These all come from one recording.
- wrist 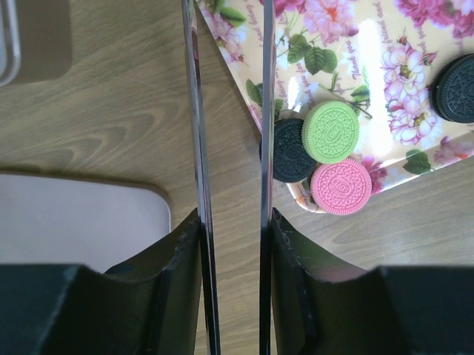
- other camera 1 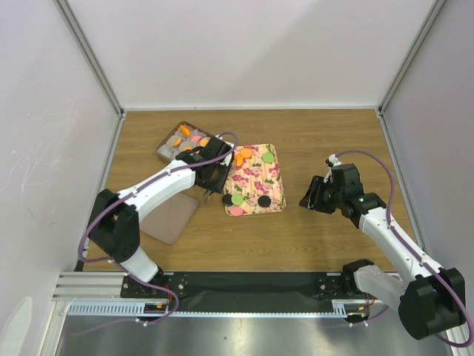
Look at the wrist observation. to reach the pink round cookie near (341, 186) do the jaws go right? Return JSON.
{"value": true}
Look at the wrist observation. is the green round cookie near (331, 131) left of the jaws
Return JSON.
{"value": false}
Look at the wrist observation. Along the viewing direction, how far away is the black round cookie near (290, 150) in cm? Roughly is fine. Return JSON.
{"value_cm": 20}
